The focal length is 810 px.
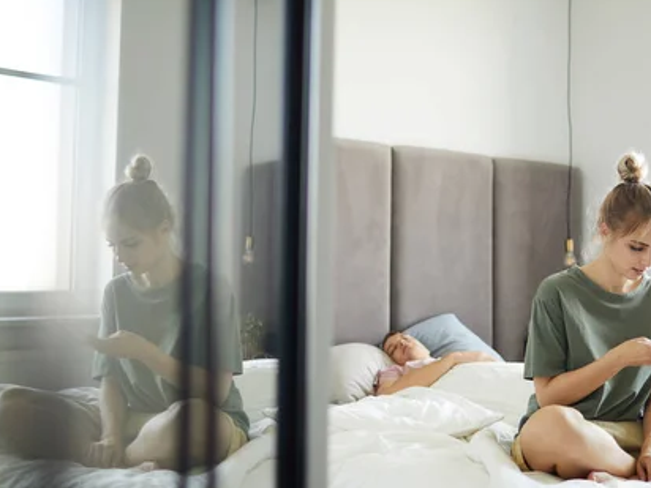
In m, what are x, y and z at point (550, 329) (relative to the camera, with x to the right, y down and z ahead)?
(0.48, 0.18, 1.69)

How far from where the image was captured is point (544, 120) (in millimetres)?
3640

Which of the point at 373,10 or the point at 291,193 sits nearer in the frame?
the point at 291,193

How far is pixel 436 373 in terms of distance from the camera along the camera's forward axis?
2.47 meters

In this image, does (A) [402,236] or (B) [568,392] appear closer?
(B) [568,392]

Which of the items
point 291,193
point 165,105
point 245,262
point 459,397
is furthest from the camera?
point 459,397

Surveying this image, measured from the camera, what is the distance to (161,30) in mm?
309

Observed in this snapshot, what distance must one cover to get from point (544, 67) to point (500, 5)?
37 centimetres

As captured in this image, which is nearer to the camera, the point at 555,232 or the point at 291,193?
the point at 291,193

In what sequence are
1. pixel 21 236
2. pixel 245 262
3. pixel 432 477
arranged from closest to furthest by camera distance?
1. pixel 21 236
2. pixel 245 262
3. pixel 432 477

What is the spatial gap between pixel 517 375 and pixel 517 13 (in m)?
1.91

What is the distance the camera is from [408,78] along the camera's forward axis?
3.19 meters

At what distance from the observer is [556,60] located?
3.70m

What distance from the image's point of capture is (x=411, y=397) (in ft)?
7.17

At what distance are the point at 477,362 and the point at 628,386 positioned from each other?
0.82 metres

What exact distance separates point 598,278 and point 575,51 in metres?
2.25

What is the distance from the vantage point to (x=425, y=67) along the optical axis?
10.7 feet

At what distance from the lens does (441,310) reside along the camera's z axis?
3.14 metres

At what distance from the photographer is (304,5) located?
47cm

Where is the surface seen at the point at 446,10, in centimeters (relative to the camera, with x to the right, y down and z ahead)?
(50, -97, 332)

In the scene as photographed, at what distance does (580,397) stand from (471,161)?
1750 mm

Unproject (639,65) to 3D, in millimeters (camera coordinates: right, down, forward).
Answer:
(1360, -775, 3420)

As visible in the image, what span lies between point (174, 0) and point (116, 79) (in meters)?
0.05
